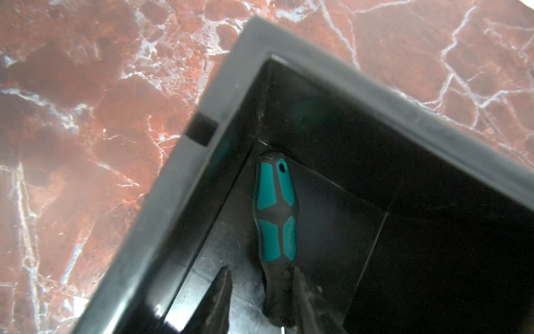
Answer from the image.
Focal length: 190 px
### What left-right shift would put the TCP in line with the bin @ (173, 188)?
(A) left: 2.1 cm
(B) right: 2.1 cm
(A)

